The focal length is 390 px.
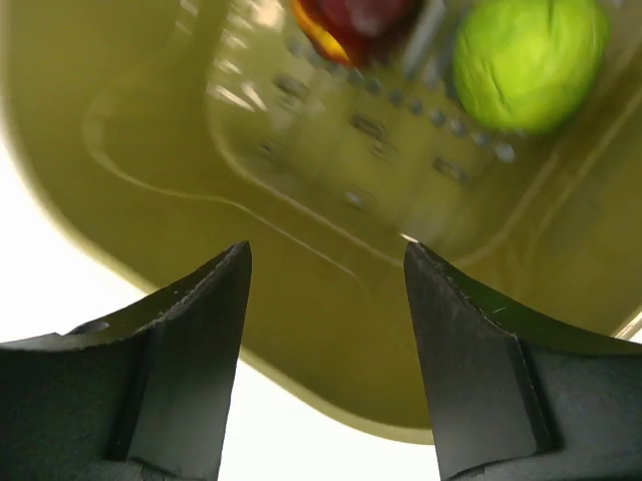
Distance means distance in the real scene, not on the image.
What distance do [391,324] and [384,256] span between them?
6.9 cm

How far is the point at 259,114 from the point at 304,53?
53mm

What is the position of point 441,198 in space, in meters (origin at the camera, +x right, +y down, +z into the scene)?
(0.079, -0.030, 0.267)

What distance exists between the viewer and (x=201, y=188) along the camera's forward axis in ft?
0.841

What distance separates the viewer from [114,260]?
7.15 inches

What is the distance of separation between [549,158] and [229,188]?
207 millimetres

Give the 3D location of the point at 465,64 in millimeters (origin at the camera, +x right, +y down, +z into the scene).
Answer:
(78, -99, 217)

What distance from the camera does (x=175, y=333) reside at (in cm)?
8.4

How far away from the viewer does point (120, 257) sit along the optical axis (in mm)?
184

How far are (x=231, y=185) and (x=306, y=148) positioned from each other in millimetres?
60

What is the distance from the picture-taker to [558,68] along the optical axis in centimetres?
19.6

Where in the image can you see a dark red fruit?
(356, 20)

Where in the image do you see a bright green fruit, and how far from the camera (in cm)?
(527,60), 19.9 cm

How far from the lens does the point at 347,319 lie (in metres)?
0.208

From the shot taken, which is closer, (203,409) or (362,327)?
(203,409)

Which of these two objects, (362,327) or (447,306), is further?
(362,327)

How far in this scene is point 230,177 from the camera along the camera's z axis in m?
0.280

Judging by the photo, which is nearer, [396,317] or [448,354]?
[448,354]

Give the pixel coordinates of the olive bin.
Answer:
(150,150)

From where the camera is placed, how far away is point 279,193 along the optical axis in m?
0.290
